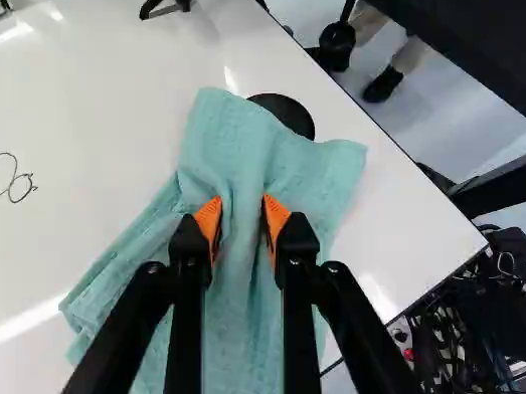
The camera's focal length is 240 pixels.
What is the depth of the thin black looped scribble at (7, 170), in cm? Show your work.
Actual size ~ 4.1 cm
Edges: (1, 195), (12, 155)
Size in pixels = sqrt((12 - 1)**2 + (195 - 155)**2) = 41 px
Distance from the camera = focal length * actual size / size in pixels = 240 * 4.1 / 41 = 24.0 cm
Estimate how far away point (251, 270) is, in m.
0.17
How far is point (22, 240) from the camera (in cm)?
20.3
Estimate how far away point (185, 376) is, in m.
0.08
